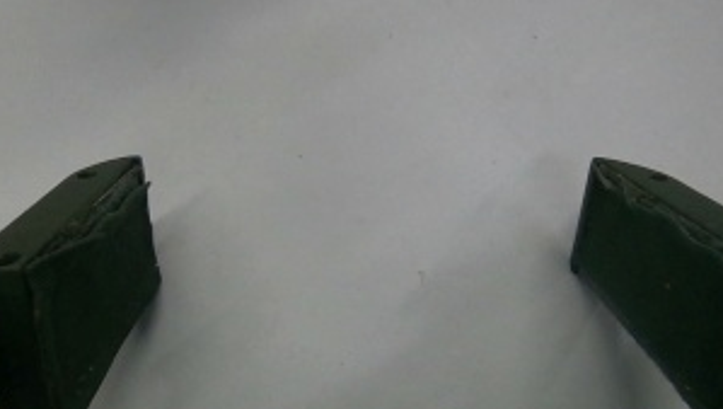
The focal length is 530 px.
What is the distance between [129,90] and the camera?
0.379ft

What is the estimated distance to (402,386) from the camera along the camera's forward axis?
0.307 feet

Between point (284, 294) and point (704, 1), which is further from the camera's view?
point (704, 1)

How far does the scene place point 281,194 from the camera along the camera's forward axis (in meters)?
0.107

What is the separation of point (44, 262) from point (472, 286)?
0.073 metres

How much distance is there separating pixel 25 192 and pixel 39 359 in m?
0.057

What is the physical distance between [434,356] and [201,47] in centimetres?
8.6

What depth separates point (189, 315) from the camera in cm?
9.6

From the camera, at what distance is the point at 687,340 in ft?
0.238

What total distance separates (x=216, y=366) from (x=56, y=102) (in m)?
0.070

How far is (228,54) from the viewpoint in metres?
0.121

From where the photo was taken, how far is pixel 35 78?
0.378 feet

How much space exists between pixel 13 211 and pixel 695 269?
118 millimetres

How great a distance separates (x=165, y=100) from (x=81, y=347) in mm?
64

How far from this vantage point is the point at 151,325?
0.310 ft

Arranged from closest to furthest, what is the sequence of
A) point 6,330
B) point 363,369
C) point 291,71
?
1. point 6,330
2. point 363,369
3. point 291,71

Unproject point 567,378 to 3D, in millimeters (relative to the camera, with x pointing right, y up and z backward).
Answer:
(37, -31, -96)

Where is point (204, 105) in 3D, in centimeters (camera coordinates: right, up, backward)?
(-3.5, 2.2, -11.5)

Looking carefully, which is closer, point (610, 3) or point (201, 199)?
point (201, 199)

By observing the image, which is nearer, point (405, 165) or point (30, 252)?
point (30, 252)

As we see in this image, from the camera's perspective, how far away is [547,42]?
12.9 centimetres

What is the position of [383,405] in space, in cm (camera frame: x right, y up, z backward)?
(0.4, -3.5, -9.2)

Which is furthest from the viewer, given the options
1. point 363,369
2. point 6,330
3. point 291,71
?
point 291,71
